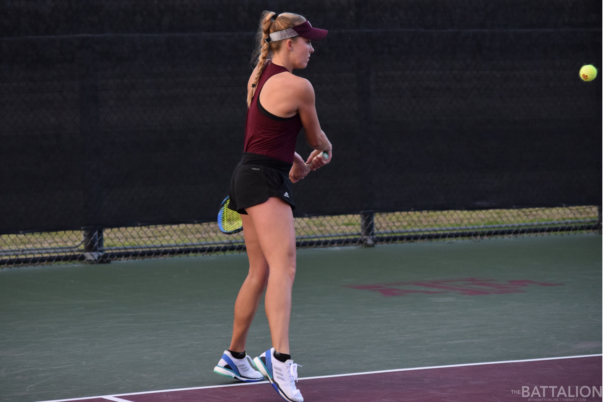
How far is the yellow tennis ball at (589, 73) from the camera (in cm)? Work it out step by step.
Edge pixels: (579, 73), (597, 73)
True size ≈ 16.5 cm
Apparent size = 597 - 579 = 18 px
Focal length ≈ 1660 px
Distance from the camera = focal length · true size / apparent size = 1660 · 16.5 / 18 = 1521.7 cm
